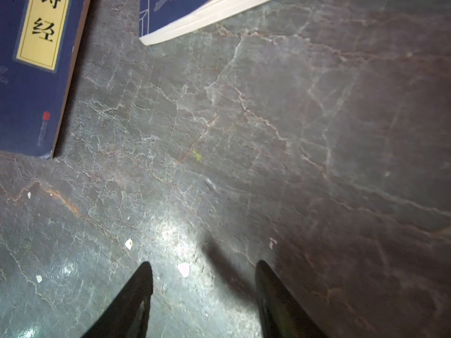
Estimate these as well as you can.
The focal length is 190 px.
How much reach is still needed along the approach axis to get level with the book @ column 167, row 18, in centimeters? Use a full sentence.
The approach depth from the fingertips to the book @ column 167, row 18 is about 11cm.
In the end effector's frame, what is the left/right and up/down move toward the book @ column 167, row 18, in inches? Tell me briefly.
It's 1in to the left and 5in up.
